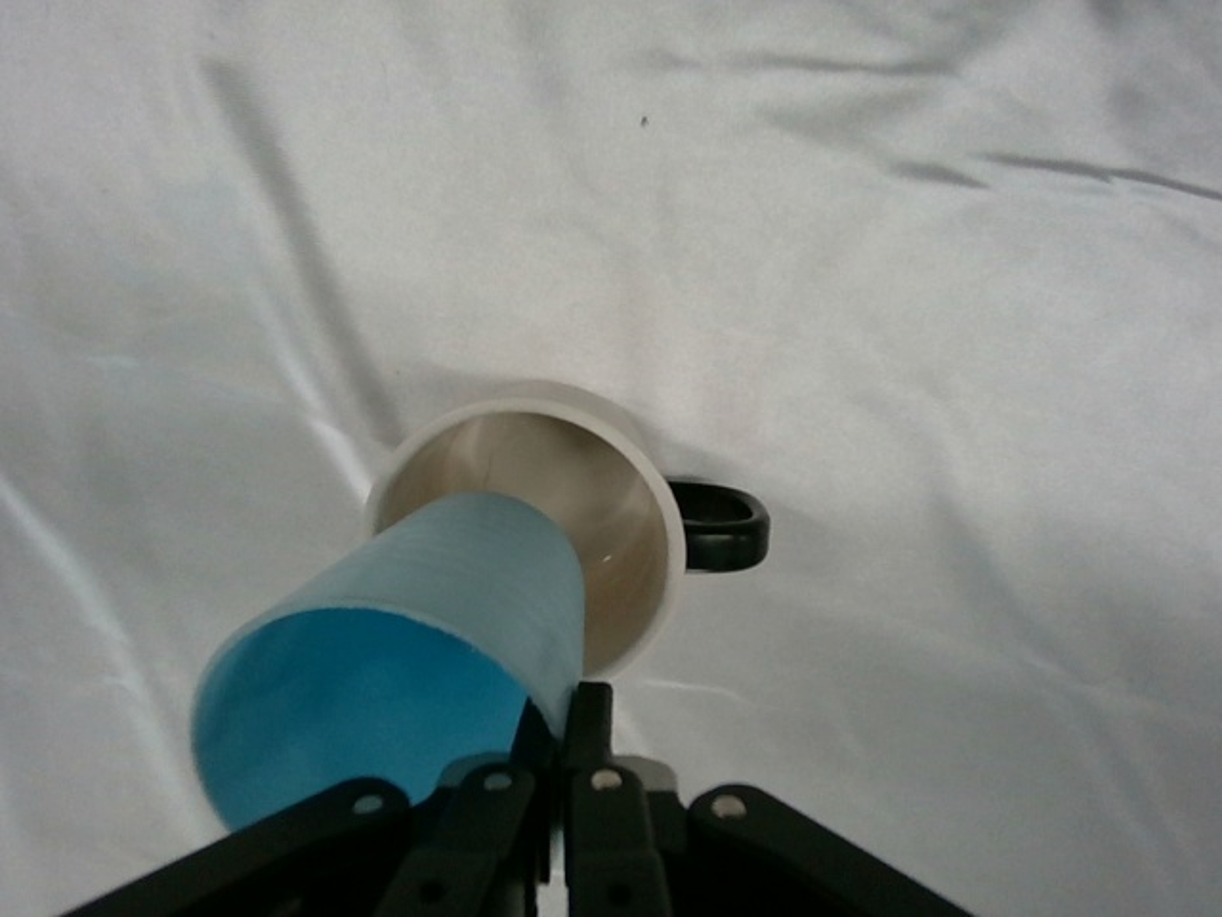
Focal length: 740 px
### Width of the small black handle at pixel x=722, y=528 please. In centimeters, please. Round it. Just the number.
3

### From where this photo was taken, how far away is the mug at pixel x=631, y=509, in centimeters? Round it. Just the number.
29

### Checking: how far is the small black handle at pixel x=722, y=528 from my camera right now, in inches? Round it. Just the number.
10

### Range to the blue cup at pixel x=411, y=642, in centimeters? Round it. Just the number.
21

